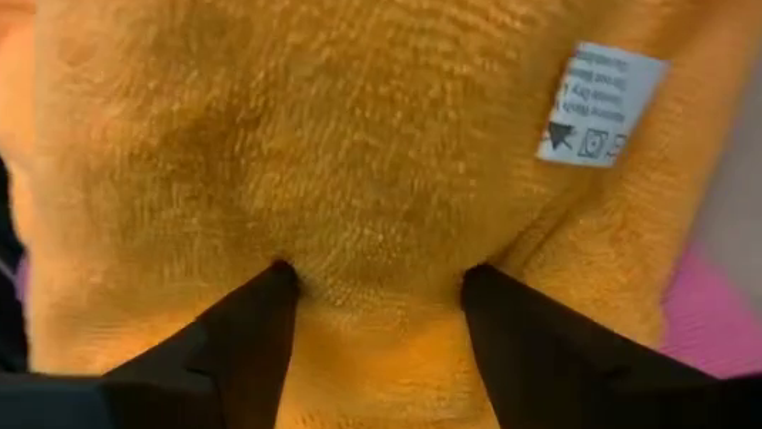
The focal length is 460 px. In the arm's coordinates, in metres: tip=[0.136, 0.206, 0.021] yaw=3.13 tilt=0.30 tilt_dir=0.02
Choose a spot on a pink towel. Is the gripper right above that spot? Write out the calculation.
Pink towel: pixel (719, 331)
Where the gripper would land: (386, 286)
Gap right in the image ≈ 0.084 m
Gap up in the image ≈ -0.018 m
Image right, in the arm's axes = (cos(yaw), sin(yaw)) = (cos(3.13), sin(3.13)) = (-1.000, 0.012)
Image up, in the arm's axes = (-sin(yaw), cos(yaw)) = (-0.012, -1.000)
Move = gap right × image right + gap up × image up = 0.084 × (-1.000, 0.012) + (-0.018) × (-0.012, -1.000) = (-0.084, 0.019) m
Target = tip + move = (0.136, 0.206) + (-0.084, 0.019) = (0.052, 0.225) m
Distance to move = √((-0.084)² + 0.019²) = 0.086 m
Lined up (within 0.02 m)? 0.086 ≥ 0.02, so no
